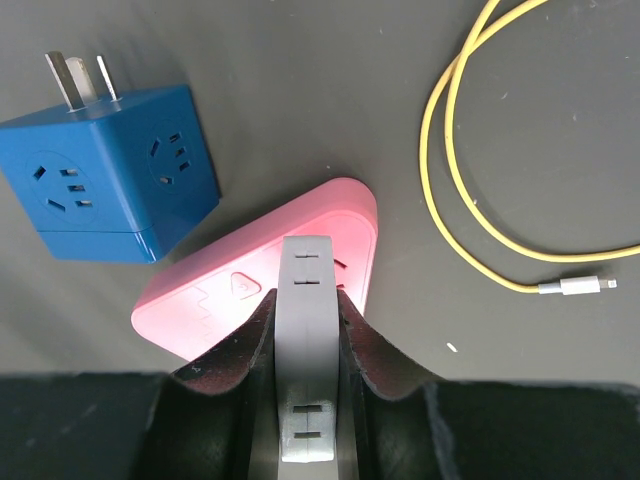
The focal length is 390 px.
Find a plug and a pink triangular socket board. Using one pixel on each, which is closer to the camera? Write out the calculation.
Plug: at (110, 175), depth: about 13.9 cm
Pink triangular socket board: at (207, 294), depth: about 18.3 cm
Depths: 13.9 < 18.3
Closer to the camera: plug
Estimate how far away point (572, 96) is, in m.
0.14
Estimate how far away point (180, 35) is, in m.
0.17
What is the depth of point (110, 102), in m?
0.16
